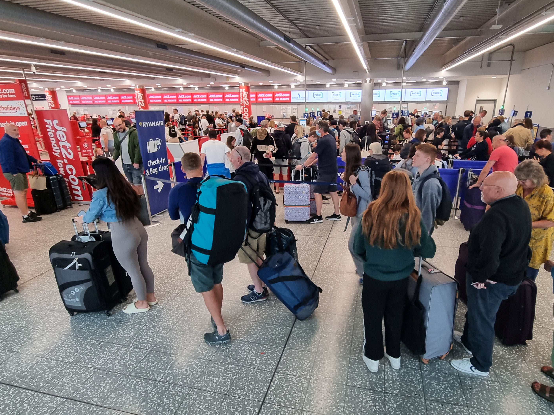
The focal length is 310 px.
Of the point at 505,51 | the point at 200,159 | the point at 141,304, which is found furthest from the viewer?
the point at 505,51

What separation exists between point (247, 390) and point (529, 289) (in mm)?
2281

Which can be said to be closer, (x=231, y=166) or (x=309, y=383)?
(x=309, y=383)

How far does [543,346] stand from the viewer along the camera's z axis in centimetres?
243

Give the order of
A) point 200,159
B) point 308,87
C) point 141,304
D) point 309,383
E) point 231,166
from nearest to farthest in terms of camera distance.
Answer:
point 309,383
point 200,159
point 141,304
point 231,166
point 308,87

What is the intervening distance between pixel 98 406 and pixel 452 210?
224 inches

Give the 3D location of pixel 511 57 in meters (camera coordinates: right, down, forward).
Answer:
(10.64, -6.78, 13.24)

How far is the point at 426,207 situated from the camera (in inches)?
114

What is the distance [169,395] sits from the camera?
225 cm

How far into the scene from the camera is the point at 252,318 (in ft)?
9.90

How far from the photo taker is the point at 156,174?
19.3ft

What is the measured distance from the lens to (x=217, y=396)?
2.22 meters

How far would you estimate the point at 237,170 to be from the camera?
9.11 feet

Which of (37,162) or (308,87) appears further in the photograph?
(308,87)

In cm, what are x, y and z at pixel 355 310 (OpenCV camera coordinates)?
(79, 102, 303)

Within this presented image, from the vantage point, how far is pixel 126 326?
301 centimetres

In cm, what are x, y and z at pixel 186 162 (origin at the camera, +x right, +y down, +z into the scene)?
(-74, -37, 259)

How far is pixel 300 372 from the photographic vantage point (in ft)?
7.73

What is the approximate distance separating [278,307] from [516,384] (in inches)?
78.8

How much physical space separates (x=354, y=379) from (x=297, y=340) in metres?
0.58

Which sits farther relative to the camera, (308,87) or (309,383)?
(308,87)

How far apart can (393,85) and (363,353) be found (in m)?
19.5

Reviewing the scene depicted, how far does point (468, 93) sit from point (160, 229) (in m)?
18.3
